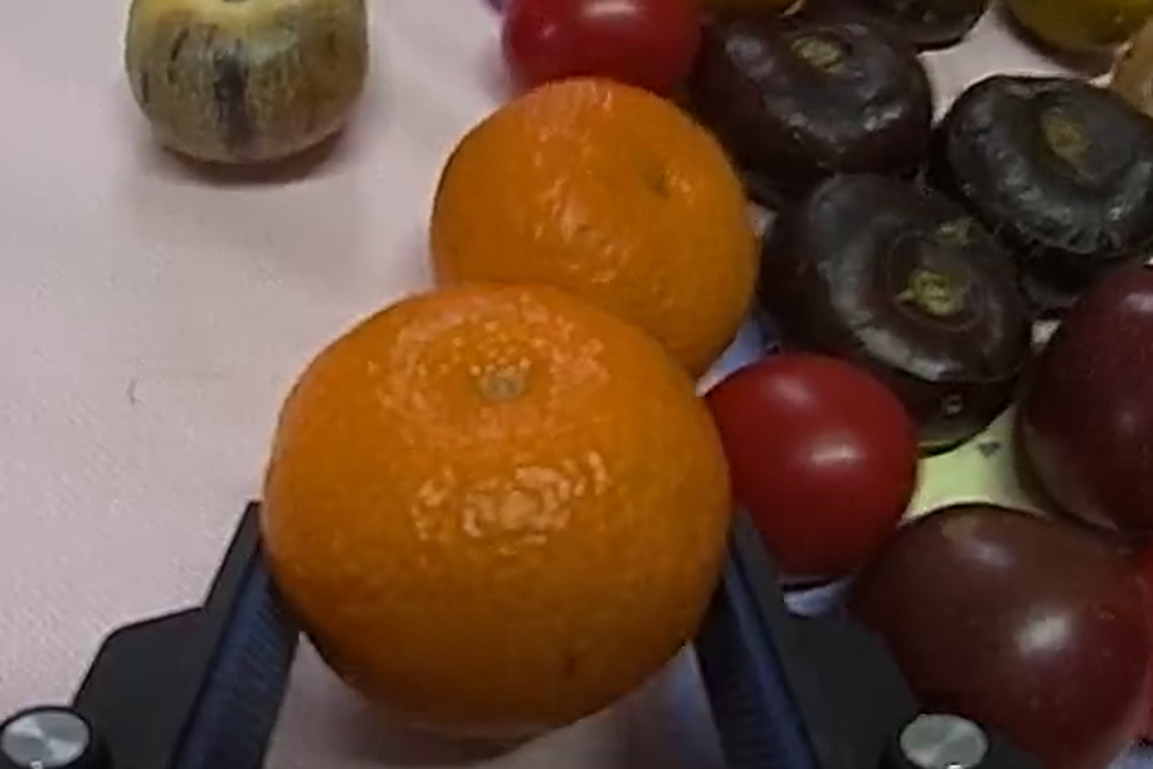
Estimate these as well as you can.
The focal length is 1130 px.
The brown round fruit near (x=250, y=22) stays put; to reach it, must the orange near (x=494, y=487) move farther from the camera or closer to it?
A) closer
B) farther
B) farther
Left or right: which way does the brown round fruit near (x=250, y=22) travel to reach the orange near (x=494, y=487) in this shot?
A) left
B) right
B) right
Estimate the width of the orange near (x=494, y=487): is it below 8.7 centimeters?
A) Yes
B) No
A) Yes
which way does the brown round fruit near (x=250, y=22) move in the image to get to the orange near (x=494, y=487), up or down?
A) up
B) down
B) down
